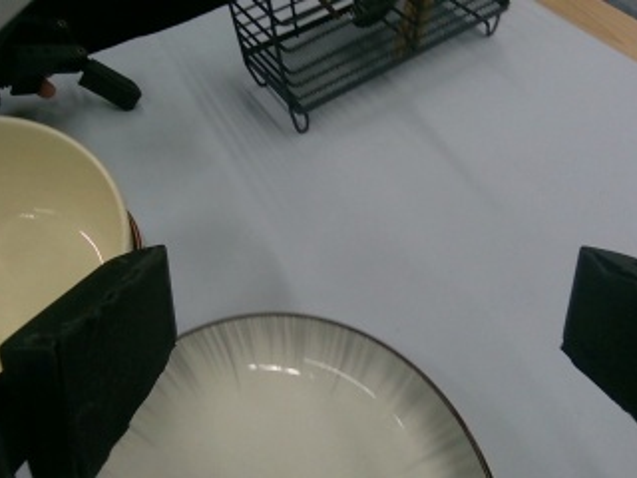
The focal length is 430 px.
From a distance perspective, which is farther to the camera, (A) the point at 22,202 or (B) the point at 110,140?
(B) the point at 110,140

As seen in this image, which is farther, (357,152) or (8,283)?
(357,152)

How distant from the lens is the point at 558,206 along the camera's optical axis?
27.0 cm

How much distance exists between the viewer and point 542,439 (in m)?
0.203

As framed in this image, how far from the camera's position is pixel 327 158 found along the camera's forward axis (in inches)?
11.96

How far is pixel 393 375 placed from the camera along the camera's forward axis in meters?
0.191

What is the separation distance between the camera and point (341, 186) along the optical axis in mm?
290

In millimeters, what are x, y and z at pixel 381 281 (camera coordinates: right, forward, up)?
(37, 252, -25)

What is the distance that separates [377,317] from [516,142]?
0.544 feet

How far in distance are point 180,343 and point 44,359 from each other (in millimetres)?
149

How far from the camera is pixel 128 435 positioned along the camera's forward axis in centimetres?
19.4

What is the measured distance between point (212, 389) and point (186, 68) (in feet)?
0.896

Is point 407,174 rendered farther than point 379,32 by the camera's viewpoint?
No

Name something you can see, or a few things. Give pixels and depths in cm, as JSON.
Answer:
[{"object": "plate", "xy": [295, 409], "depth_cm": 20.4}]

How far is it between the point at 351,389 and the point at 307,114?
0.631ft

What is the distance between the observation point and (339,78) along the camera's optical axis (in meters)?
0.336

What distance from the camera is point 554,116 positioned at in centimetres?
31.0

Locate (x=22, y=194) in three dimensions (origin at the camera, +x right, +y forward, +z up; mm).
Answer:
(-145, 214, 22)
